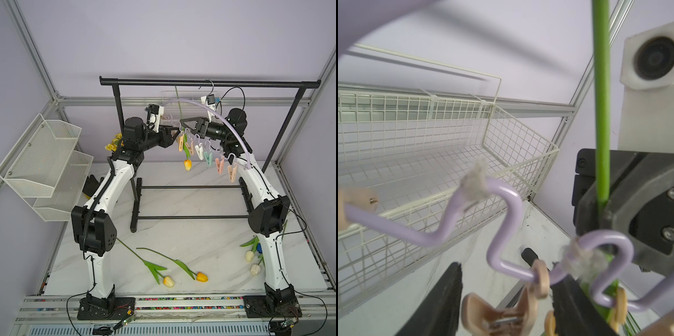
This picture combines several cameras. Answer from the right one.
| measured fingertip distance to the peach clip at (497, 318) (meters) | 0.019 |
